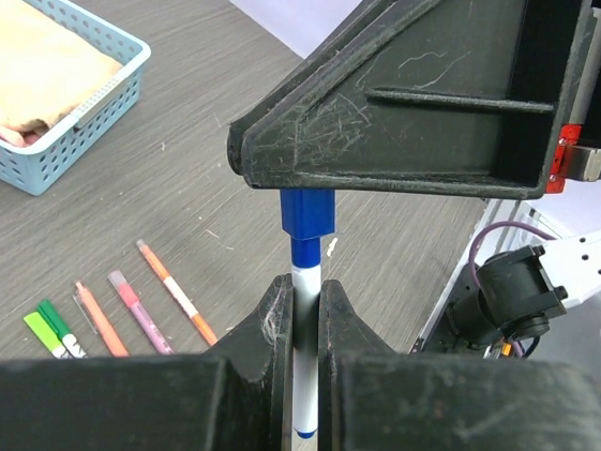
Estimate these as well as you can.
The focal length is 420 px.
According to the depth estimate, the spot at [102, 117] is 478 millimeters from the camera.
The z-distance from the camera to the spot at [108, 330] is 386 millimeters.
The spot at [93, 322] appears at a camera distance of 391 millimeters.
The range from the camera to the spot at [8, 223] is 416 millimeters.
